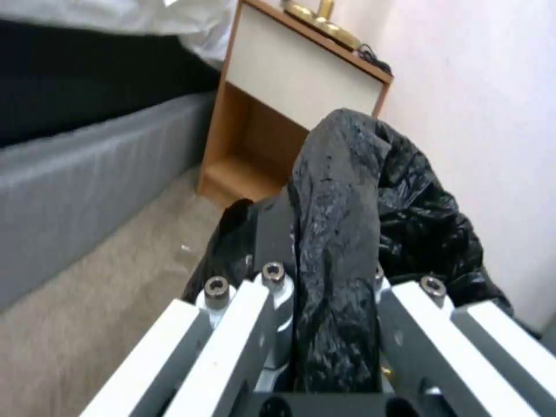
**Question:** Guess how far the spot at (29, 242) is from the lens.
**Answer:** Around 16.4in

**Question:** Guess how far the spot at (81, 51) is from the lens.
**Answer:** Around 17.5in

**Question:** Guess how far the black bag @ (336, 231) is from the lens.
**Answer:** Around 3.9in

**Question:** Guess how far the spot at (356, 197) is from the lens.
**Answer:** Around 4.1in

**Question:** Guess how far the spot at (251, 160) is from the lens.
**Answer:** Around 40.5in

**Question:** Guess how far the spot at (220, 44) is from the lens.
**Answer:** Around 30.4in

